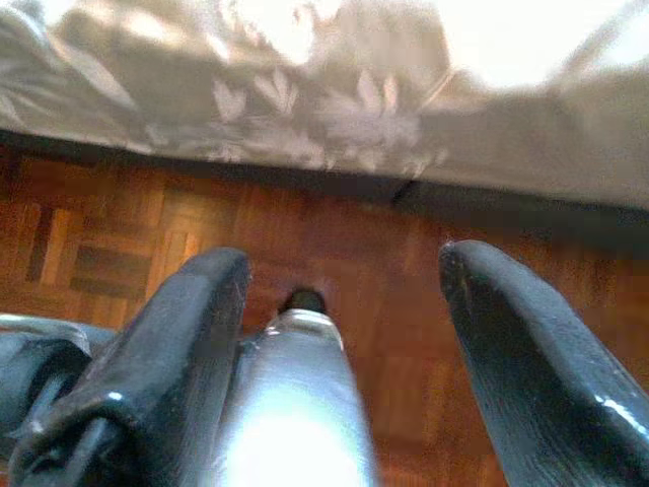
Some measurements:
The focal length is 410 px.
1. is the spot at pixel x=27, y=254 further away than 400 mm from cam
Yes
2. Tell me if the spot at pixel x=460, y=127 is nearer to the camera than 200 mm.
No
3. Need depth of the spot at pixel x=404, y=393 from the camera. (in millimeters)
692
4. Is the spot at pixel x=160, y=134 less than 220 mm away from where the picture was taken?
No
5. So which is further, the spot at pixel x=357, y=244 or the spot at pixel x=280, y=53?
spot at pixel x=357, y=244
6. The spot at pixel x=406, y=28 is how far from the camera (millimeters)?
246
